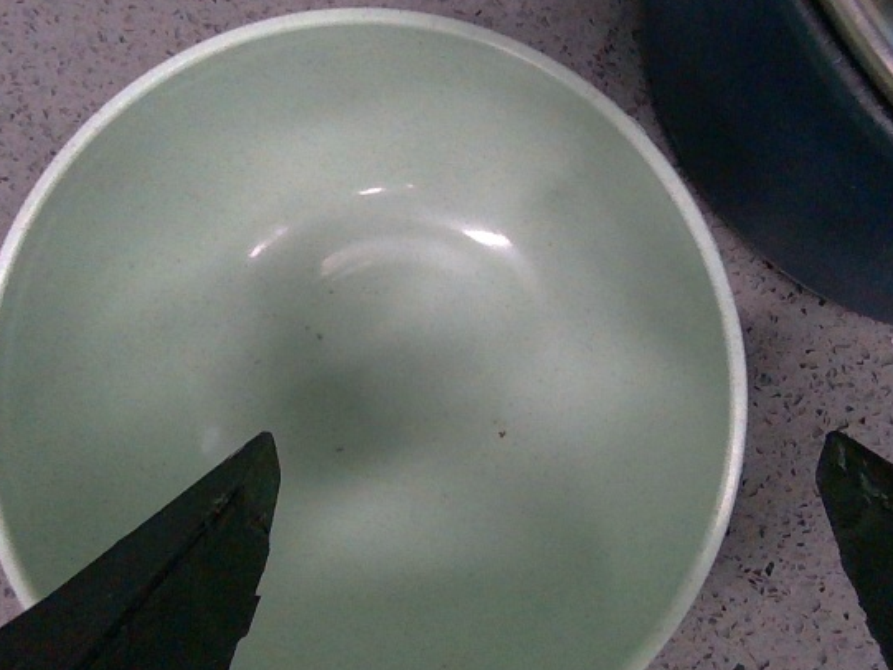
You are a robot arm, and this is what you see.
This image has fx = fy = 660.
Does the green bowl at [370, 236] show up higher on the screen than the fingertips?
yes
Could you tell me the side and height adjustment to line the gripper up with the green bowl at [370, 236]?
left 36 mm, then up 0 mm
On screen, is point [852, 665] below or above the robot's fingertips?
below
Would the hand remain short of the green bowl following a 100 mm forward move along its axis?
no
